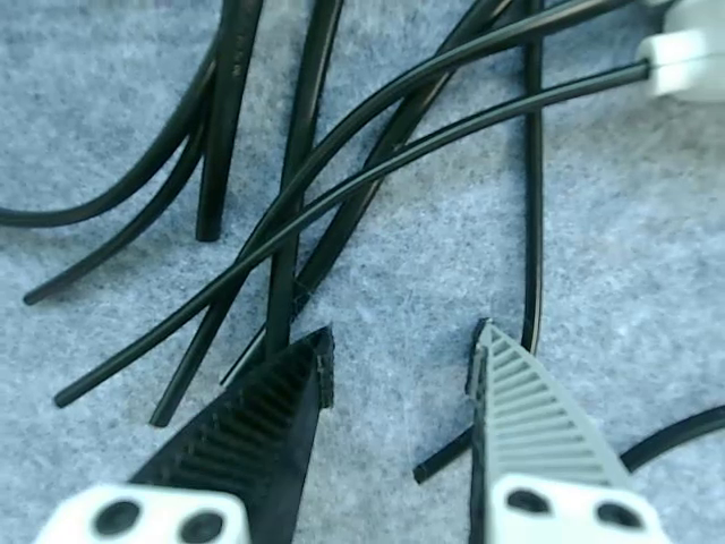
What's the distance to point [472, 231] from the camera position? (Unit: cm) A rough figure will do. Format: JSON
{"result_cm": 14}
What's the distance to point [684, 138] from the camera position? (Unit: cm) A rough figure will do. Format: JSON
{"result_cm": 13}
What's the distance to point [381, 502] from the camera position? (Unit: cm) A rough figure will do. Format: JSON
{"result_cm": 17}
What's the distance to point [369, 132] from the camera position? (Unit: cm) A rough figure will do. Format: JSON
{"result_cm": 14}
